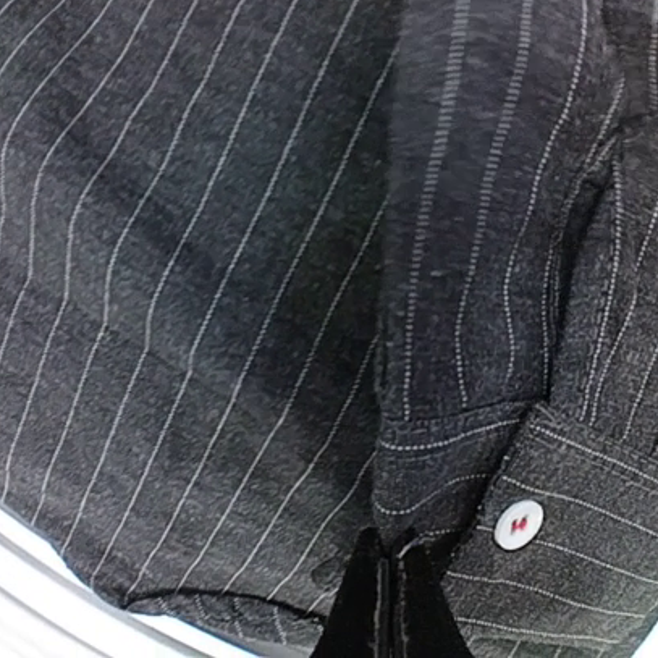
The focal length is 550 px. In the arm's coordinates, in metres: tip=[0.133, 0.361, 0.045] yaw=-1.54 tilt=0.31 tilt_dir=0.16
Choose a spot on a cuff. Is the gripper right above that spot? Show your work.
Cuff: pixel (574, 514)
Spot straight below the gripper: (392, 518)
Offset right in the image ≈ 0.038 m
Offset up in the image ≈ 0.000 m
Image right, in the arm's axes = (cos(yaw), sin(yaw)) = (cos(-1.54), sin(-1.54)) = (0.031, -1.000)
Image up, in the arm's axes = (-sin(yaw), cos(yaw)) = (1.000, 0.031)
Move = offset right × image right + offset up × image up = 0.038 × (0.031, -1.000) + 0.000 × (1.000, 0.031) = (0.001, -0.038) m
Goal = tip + move = (0.133, 0.361) + (0.001, -0.038) = (0.134, 0.323) m
Distance to move = √(0.001² + (-0.038)²) = 0.038 m
Lined up (within 0.02 m)? 0.038 ≥ 0.02, so no
